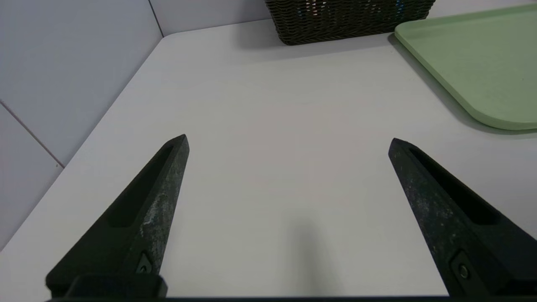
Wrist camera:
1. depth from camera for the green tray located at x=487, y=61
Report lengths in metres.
0.321 meters
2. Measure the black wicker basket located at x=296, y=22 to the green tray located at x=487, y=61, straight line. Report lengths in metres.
0.254 meters
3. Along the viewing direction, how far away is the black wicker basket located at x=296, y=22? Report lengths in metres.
0.413 meters
